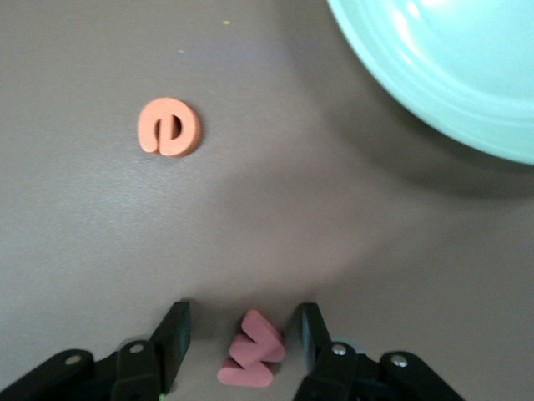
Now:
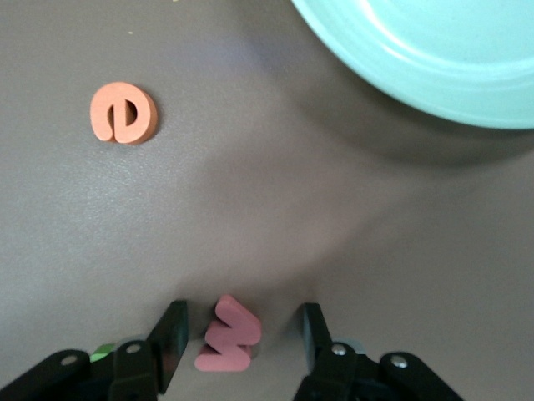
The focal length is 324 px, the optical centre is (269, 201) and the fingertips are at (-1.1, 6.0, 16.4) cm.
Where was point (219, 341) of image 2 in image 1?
[243, 356]
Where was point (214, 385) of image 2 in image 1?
[234, 399]
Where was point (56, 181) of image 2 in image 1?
[99, 187]
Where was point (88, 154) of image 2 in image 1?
[132, 164]
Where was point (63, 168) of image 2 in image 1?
[107, 175]
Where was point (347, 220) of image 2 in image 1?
[364, 237]
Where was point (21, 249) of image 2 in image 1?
[60, 249]
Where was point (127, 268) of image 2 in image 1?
[158, 276]
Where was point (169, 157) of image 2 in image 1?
[208, 171]
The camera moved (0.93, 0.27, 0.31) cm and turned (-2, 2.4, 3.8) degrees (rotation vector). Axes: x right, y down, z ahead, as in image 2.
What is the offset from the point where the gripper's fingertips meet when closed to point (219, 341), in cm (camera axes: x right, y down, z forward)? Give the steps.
In image 1: (243, 356)
Lens distortion: small
With the camera's turn undone = (243, 356) rotated by (2, -2.4, -3.8) degrees = (240, 345)
Parallax in x = 240 − 219 = 21 px
Pixels from centre = 240 − 269 = -29 px
Depth = (focal length × move right − pixels from centre × move ahead) / parallax = (324 × 0.93 − (-29) × 0.31) / 21 = (301.32 − (-8.99)) / 21 = 310.31 / 21 = 14.8 cm
Right of the camera = (x − centre x) × depth / focal length = (219 − 269) × 14.8 / 324 = -2.3 cm
Down from the camera = (y − centre y) × depth / focal length = (341 − 201) × 14.8 / 324 = 6.4 cm
Offset = (right, down, depth) − fingertips = (-2.3, 6.4, 14.8) − (-1.1, 6.0, 16.4) = (-1.2, 0.4, -1.6) cm
Would closing now pinch that exact spot? yes
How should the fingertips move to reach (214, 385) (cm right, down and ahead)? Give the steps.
In image 1: (234, 399)
Lens distortion: small
With the camera's turn undone = (234, 399) rotated by (2, -2.4, -3.8) degrees = (234, 387)
Parallax in x = 234 − 214 = 20 px
Pixels from centre = 234 − 269 = -35 px
Depth = (focal length × move right − pixels from centre × move ahead) / parallax = (324 × 0.93 − (-35) × 0.31) / 20 = (301.32 − (-10.85)) / 20 = 312.17 / 20 = 15.6 cm
Right of the camera = (x − centre x) × depth / focal length = (214 − 269) × 15.6 / 324 = -2.6 cm
Down from the camera = (y − centre y) × depth / focal length = (385 − 201) × 15.6 / 324 = 8.9 cm
Offset = (right, down, depth) − fingertips = (-2.6, 8.9, 15.6) − (-1.1, 6.0, 16.4) = (-1.5, 2.9, -0.8) cm
Would closing now pinch that exact spot? no
